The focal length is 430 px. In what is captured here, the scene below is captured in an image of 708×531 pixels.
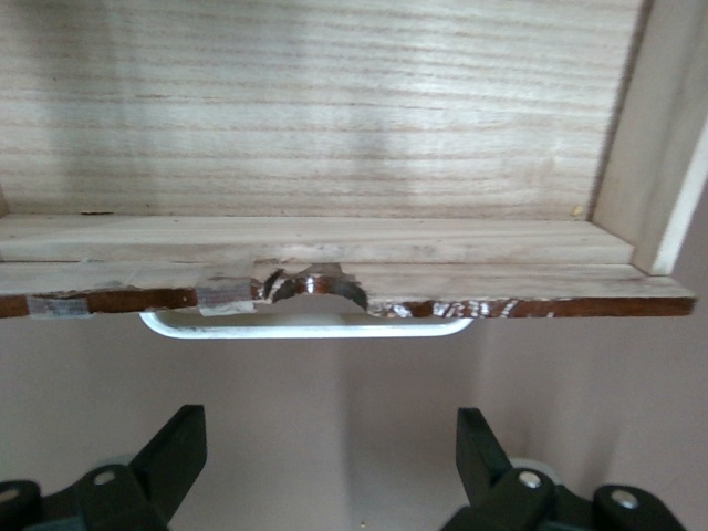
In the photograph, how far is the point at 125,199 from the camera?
21.1cm

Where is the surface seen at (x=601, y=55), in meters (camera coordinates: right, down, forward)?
(0.117, -0.103, 0.204)

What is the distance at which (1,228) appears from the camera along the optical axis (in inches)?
7.62

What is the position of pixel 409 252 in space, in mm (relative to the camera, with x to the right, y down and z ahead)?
(24, -8, 196)

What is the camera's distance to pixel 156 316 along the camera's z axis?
0.676 feet

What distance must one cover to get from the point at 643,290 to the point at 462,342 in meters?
0.213

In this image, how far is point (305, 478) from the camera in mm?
422

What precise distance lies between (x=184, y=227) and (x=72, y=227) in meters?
0.050

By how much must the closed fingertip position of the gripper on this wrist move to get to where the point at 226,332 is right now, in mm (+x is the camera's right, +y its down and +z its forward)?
(-55, -31, 49)

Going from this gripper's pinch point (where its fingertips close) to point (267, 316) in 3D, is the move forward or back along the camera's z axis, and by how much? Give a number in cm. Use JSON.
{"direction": "forward", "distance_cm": 5.6}

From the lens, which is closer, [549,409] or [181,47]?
[181,47]

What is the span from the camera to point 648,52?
199 mm

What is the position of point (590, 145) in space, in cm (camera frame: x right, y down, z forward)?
(12.0, -6.4, 21.9)

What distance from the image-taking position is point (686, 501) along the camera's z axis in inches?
18.81

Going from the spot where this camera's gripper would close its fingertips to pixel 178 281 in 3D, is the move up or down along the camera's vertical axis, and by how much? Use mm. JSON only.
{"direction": "up", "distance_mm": 58}

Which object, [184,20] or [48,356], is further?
[48,356]

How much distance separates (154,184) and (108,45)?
0.202ft

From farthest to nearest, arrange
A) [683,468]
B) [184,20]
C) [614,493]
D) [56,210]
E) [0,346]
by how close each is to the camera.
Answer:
[683,468] → [0,346] → [56,210] → [184,20] → [614,493]

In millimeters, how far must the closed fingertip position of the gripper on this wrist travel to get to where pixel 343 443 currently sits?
268

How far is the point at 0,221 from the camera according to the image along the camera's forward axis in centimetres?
20.1

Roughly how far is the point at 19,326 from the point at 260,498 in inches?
10.52

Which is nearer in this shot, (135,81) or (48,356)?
(135,81)

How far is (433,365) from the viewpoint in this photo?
1.279 ft

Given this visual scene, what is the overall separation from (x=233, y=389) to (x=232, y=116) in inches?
10.21

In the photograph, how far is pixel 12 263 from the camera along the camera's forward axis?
0.177 m

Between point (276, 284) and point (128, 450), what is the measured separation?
1.073 feet

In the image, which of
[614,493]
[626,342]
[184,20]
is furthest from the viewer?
[626,342]
